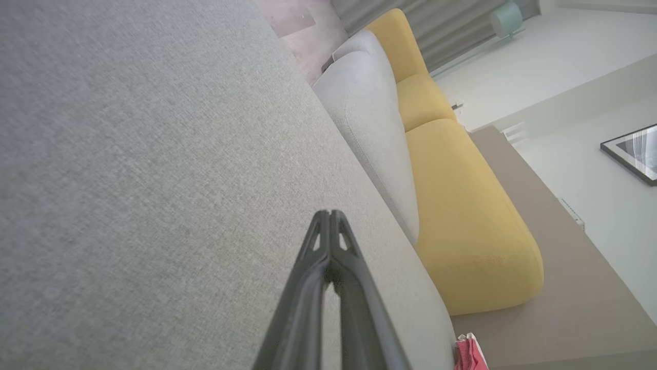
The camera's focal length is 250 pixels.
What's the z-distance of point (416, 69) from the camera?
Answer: I'd say 258 cm.
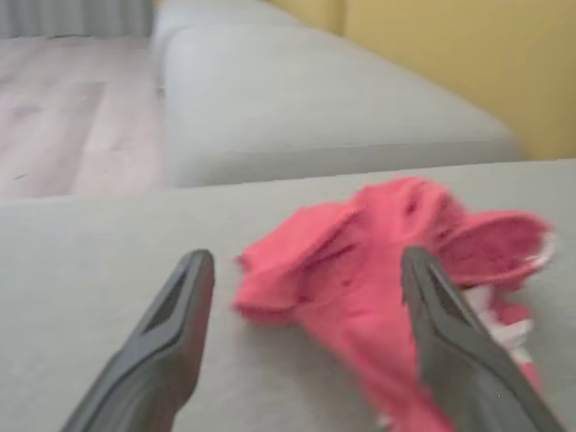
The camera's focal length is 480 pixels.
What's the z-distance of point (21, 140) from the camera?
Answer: I'd say 161 cm.
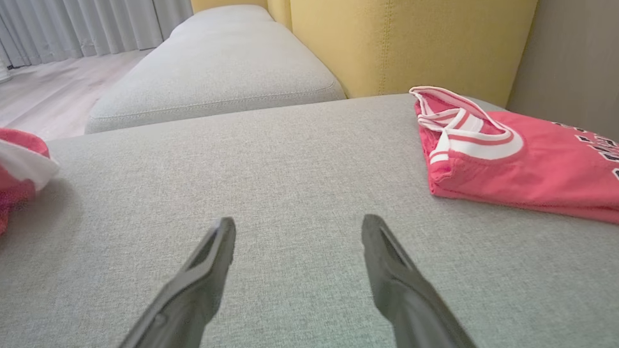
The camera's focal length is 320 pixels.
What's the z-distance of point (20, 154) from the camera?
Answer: I'd say 22 cm.
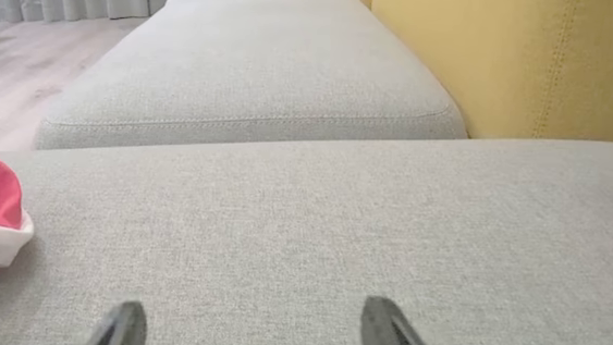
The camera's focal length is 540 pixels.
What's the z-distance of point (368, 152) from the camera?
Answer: I'd say 44 cm.
